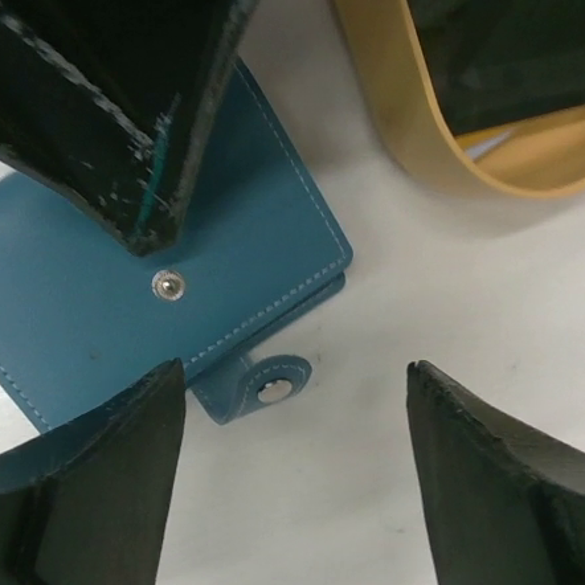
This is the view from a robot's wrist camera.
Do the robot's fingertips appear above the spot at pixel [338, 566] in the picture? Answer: Yes.
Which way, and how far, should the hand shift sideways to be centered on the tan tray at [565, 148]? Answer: Close to 93mm to the right.
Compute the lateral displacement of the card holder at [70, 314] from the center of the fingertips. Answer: Roughly 61mm to the left.
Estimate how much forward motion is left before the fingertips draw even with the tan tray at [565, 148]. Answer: 85mm from the fingertips.
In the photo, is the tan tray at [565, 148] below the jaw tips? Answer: No.
